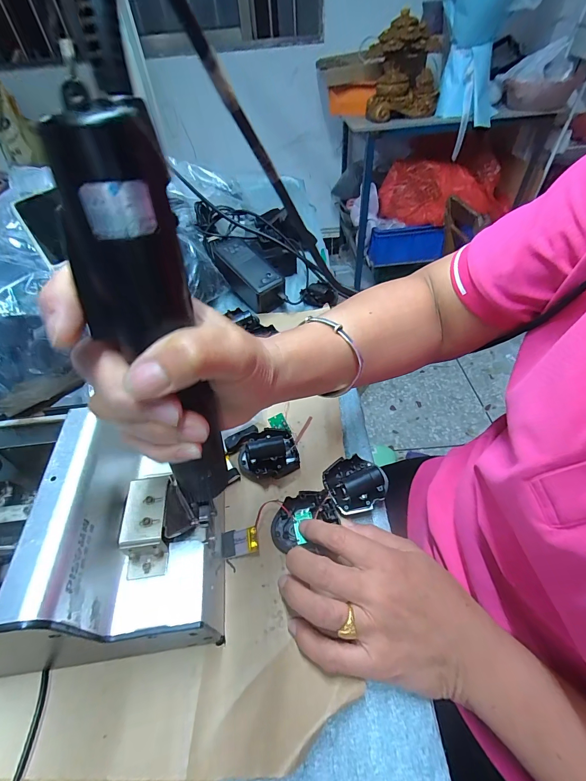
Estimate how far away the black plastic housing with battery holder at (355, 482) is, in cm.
32.6
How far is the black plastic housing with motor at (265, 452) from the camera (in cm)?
34.6
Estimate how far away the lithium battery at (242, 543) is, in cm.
29.1
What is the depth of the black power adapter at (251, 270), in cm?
53.2
